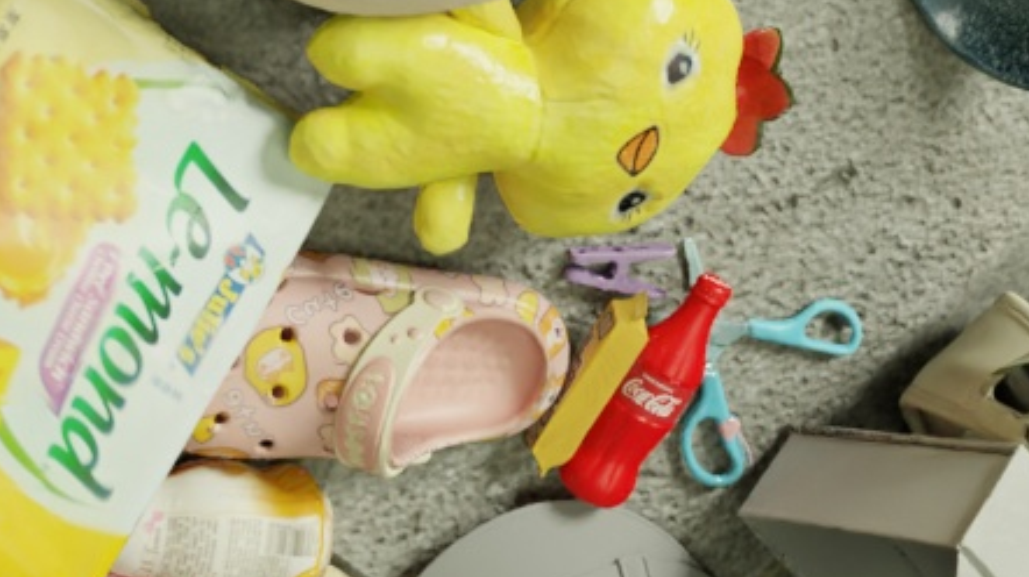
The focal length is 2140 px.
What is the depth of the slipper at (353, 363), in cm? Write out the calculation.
Edge pixels: (239, 358), (562, 389)
Real size across the view ≈ 13.7 cm
Size in the image = √((562 − 239)² + (389 − 358)²) = 324 px
Depth = focal length × real size / size in the image = 2140 × 13.7 / 324 = 90.5 cm
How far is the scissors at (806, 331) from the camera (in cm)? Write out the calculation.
Edge pixels: (695, 240), (695, 483)
Real size across the view ≈ 11.5 cm
Size in the image = 483 − 240 = 243 px
Depth = focal length × real size / size in the image = 2140 × 11.5 / 243 = 101.3 cm
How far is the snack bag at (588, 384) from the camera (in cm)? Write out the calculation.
Edge pixels: (641, 294), (543, 475)
Real size across the view ≈ 9.3 cm
Size in the image = √((641 − 543)² + (475 − 294)²) = 206 px
Depth = focal length × real size / size in the image = 2140 × 9.3 / 206 = 96.6 cm
